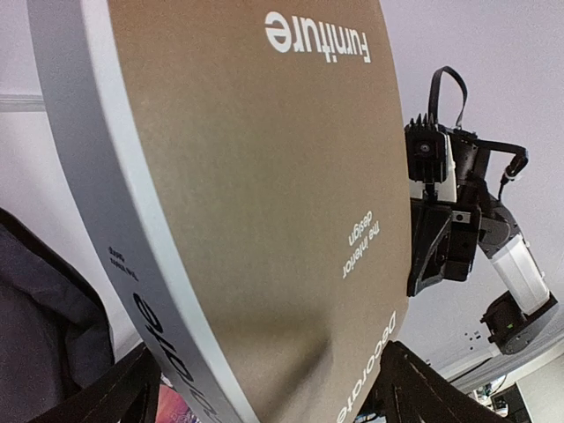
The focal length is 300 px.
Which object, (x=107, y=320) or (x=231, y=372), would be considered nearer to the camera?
(x=231, y=372)

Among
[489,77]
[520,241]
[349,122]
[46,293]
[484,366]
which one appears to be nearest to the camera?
[349,122]

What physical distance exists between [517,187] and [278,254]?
0.679 metres

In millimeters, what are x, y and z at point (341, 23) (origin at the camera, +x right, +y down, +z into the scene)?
(25, -70, 98)

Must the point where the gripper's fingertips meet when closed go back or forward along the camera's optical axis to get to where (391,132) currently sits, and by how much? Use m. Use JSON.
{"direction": "forward", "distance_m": 0.046}

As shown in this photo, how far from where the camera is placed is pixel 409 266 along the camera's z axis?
0.184 meters

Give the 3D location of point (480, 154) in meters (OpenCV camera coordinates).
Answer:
(0.227, -0.056, 0.274)

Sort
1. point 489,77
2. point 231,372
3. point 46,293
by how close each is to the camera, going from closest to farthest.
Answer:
point 231,372
point 46,293
point 489,77

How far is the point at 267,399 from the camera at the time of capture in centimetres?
7.1

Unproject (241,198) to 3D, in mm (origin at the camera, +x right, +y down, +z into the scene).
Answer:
(-7, -1, 62)

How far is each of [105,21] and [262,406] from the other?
0.308 ft

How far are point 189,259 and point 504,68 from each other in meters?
0.714

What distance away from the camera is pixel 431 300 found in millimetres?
616

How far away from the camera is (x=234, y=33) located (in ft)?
0.192

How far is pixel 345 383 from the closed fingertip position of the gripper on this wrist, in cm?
4.5

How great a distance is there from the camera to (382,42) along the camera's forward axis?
13.3 cm

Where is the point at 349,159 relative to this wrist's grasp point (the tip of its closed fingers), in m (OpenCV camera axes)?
(0.026, -0.068, 0.008)

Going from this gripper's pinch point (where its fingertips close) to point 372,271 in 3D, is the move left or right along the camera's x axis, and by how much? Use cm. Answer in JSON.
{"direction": "right", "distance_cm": 4.2}

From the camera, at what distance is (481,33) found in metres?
0.461

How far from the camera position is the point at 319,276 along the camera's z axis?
88 millimetres

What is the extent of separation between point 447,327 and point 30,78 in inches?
38.27

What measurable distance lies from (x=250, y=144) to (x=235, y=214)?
0.016 m

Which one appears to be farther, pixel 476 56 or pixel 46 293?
pixel 476 56

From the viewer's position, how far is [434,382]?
62 millimetres

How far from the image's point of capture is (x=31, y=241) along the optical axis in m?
0.208

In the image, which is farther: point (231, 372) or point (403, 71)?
point (403, 71)
